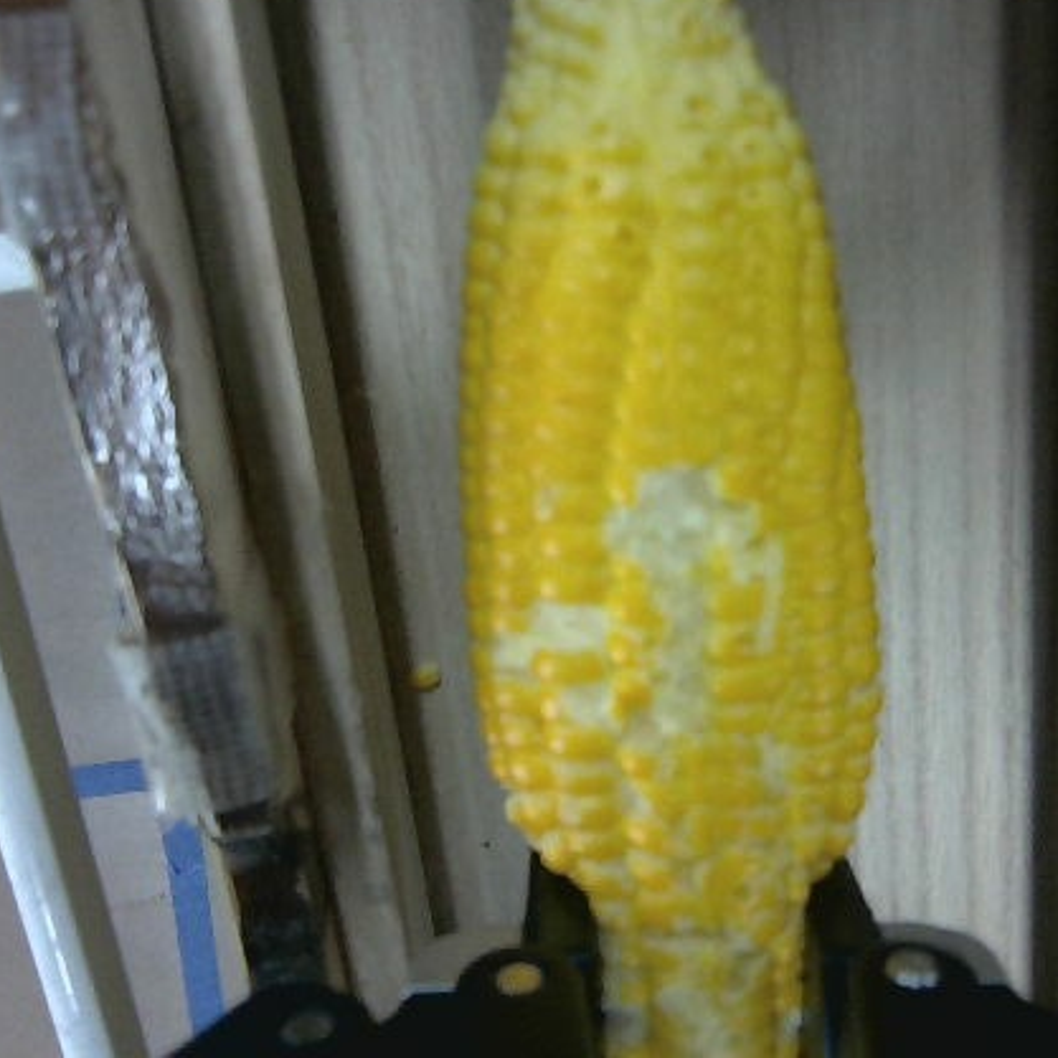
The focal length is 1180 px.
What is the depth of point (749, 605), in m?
0.119
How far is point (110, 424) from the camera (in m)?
0.114
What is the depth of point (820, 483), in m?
0.122
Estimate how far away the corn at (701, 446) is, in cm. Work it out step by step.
Physical size ≈ 4.3 cm
Opposite edges: (463, 459), (858, 438)
Size in the image = √((858 − 463)² + (459 − 438)²) = 396 px
Depth = focal length × physical size ÷ size in the image = 1180 × 4.3 ÷ 396 = 12.8 cm
